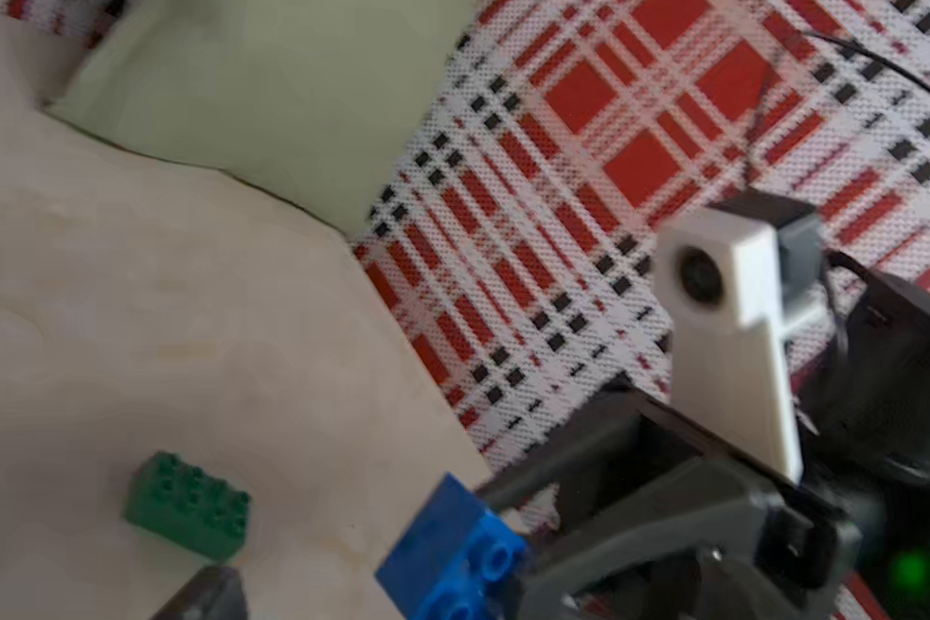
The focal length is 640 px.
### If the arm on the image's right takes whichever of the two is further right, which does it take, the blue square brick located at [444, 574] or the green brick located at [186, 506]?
the blue square brick

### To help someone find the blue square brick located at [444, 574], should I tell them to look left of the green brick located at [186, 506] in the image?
no

